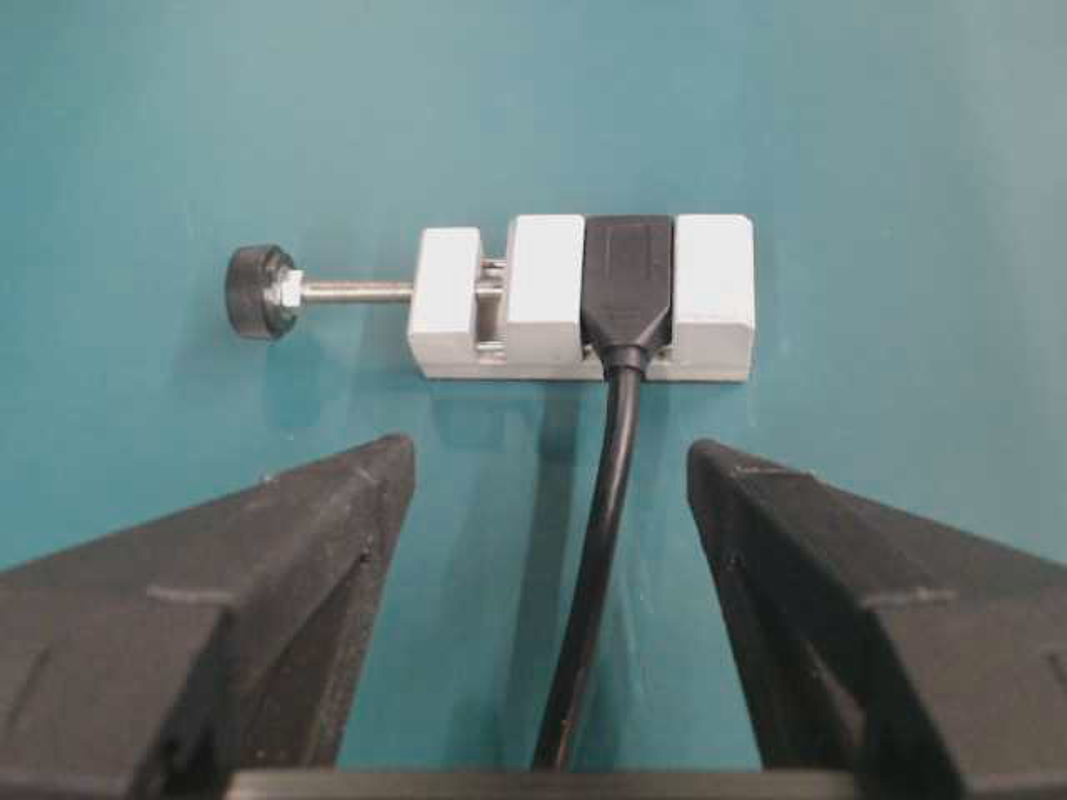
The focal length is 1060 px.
**Question:** What depth would a depth sensor at the camera report for the connector seen at (627, 265)? Roughly is fine. Tell me briefly.
**Answer:** It's roughly 7 in from the lens.

